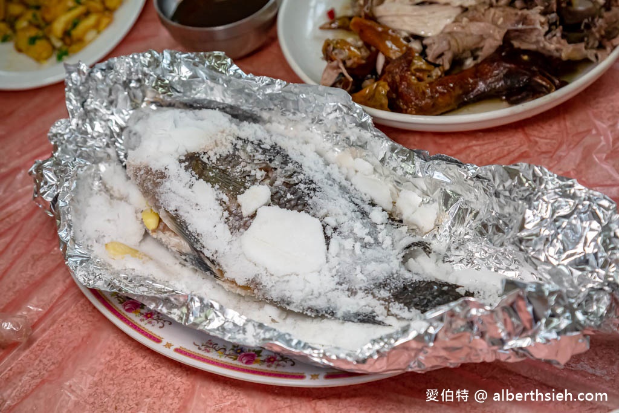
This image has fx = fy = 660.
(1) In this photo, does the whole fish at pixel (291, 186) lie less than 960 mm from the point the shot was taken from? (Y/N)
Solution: Y
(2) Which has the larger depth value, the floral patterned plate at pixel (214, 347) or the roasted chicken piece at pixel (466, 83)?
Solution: roasted chicken piece
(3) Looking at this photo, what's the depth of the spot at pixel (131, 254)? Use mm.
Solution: 511
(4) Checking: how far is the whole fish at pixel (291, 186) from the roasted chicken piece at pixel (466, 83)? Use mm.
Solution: 186
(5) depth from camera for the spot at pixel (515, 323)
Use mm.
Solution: 387
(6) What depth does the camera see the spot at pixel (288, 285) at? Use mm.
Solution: 468
